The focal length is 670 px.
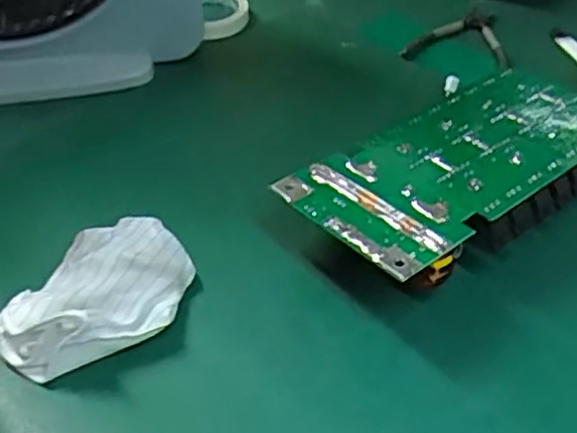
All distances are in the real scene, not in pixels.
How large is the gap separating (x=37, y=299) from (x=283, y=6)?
454 mm

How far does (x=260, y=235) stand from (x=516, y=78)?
0.27m

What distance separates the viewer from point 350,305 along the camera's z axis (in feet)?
1.49

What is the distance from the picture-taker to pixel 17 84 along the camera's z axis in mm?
612

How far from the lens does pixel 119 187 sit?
2.267 feet

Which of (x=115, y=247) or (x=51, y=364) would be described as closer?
(x=51, y=364)

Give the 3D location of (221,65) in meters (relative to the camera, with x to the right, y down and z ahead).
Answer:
(-0.074, -0.165, 0.736)

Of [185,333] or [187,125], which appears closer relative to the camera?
[185,333]

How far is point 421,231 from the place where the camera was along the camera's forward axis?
41.9 cm

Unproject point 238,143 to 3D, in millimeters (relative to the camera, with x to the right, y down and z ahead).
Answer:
(-65, -94, 865)

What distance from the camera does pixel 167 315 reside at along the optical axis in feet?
1.42

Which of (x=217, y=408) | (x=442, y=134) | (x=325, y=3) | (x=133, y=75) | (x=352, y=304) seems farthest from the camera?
(x=325, y=3)

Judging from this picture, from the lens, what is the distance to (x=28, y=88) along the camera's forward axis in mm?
619

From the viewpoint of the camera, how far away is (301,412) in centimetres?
40.0

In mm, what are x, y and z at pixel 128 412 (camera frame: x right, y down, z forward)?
(-95, 117, 402)

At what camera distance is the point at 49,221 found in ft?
2.31

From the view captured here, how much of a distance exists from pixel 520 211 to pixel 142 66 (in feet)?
1.26

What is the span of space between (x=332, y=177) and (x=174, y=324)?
0.484 ft

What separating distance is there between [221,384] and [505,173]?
238 millimetres

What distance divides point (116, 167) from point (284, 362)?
0.31m

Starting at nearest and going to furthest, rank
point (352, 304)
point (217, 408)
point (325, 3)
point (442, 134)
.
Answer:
1. point (217, 408)
2. point (352, 304)
3. point (442, 134)
4. point (325, 3)

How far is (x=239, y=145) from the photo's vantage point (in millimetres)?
868

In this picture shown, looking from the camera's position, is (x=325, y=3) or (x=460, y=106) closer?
(x=460, y=106)
